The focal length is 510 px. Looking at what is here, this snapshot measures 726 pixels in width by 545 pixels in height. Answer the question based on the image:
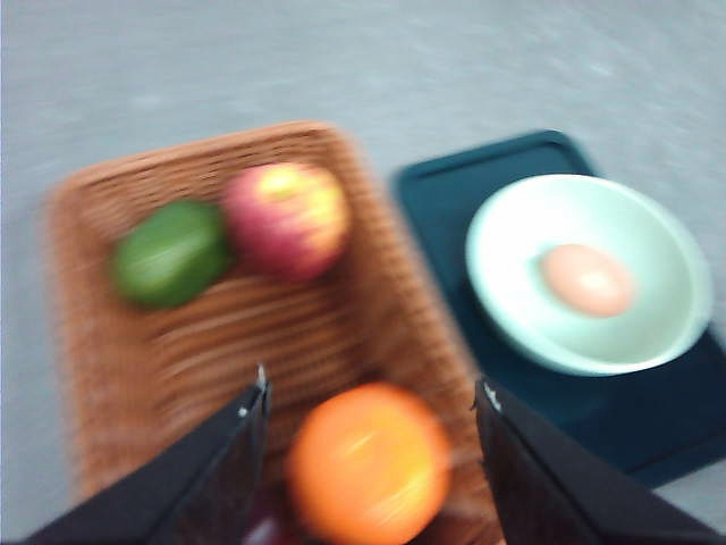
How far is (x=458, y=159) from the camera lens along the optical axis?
424 mm

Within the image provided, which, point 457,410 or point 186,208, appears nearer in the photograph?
point 457,410

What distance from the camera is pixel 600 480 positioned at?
8.2 centimetres

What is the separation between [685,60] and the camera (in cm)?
50.9

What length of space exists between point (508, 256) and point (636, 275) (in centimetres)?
8.8

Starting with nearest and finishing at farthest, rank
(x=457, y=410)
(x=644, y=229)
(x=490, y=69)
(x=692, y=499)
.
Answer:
(x=457, y=410) → (x=692, y=499) → (x=644, y=229) → (x=490, y=69)

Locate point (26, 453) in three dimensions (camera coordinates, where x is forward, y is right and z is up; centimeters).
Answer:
(30.7, -20.9, -10.8)

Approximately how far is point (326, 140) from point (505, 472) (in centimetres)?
28.5

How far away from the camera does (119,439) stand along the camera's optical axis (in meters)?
0.270

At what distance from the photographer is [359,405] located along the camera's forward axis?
259mm

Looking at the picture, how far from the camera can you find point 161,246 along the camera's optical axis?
0.305 metres

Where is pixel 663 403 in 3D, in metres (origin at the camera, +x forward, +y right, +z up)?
(0.338, 0.186, -0.086)

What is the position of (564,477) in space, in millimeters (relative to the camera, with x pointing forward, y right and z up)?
(83, 30, -33)

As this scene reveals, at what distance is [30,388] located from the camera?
326 millimetres

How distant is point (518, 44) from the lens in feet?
1.671

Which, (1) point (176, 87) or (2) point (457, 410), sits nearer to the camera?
(2) point (457, 410)

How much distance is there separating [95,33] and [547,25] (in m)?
0.441

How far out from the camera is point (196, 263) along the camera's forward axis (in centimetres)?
31.6

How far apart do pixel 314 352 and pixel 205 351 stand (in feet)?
0.226

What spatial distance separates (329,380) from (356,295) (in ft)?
0.192

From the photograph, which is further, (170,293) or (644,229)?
(644,229)

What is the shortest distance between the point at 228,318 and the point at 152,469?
262 millimetres

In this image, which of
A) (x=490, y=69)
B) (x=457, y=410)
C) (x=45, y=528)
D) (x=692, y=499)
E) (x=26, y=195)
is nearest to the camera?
(x=45, y=528)
